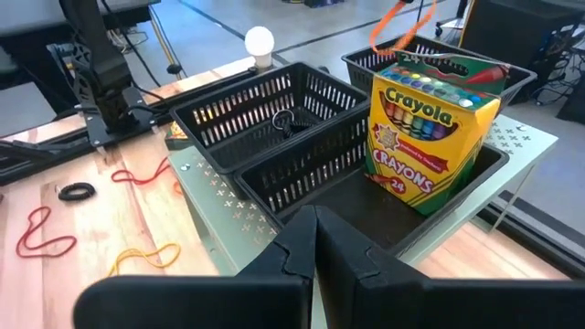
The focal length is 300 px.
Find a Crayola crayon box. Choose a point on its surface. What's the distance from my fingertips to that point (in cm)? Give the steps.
Where the fingertips would meet: at (318, 217), depth ~ 10.9 cm
Crayola crayon box: at (435, 103), depth ~ 17.7 cm
Forward = object depth - fingertip depth = 17.7 - 10.9 = 6.8 cm
Right of the fingertips ~ 7.7 cm
Down from the fingertips ~ -5.6 cm
Total distance = sqrt(forward**2 + right**2 + down**2) = sqrt(6.8**2 + 7.7**2 + (-5.6)**2) = 11.7 cm
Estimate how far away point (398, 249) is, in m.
0.16
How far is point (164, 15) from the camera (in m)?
4.38
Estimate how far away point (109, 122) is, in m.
0.57
